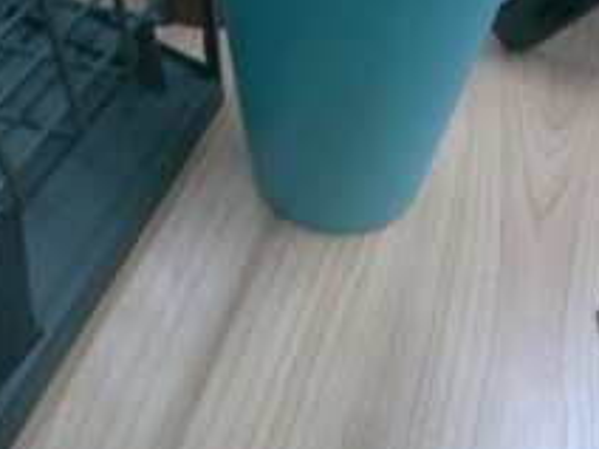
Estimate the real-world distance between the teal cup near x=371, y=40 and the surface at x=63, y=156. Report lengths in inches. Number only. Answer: 4.3
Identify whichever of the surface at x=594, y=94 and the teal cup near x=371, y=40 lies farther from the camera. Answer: surface at x=594, y=94
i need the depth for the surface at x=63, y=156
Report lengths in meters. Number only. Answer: 0.190
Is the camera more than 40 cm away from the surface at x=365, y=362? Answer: no
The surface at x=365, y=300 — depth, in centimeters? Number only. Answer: 18.7
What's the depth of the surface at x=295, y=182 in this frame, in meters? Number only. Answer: 0.183
